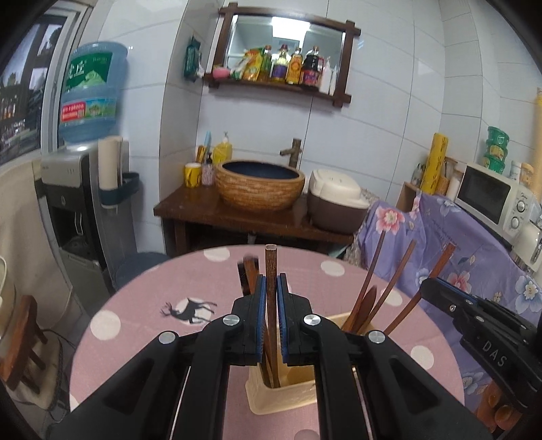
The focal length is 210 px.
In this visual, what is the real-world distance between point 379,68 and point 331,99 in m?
0.406

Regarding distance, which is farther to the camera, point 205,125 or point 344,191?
point 205,125

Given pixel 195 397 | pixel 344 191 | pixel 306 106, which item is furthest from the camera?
pixel 306 106

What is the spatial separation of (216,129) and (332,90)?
64.4 centimetres

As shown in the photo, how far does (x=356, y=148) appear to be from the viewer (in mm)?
1044

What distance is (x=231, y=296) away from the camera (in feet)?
1.355

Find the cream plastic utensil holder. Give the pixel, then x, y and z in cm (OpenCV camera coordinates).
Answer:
(288, 392), at (1.5, 15.0, 14.4)

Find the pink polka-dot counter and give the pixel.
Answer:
(142, 304)

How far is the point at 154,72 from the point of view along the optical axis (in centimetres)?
52.6

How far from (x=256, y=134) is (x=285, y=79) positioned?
1.106ft

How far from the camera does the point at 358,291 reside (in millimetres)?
480

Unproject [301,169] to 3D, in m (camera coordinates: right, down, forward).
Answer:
(0.167, -0.319, 1.112)

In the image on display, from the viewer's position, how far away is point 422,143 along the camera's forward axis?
3.236ft

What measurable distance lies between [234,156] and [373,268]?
1.016 m

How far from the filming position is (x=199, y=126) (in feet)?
3.262

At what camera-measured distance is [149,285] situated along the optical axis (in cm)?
38.5

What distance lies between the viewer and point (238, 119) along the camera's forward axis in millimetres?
985

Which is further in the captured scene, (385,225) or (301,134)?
(301,134)

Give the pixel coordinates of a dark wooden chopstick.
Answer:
(269, 267)

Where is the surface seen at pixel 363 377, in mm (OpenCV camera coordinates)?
(33, 53, 54)
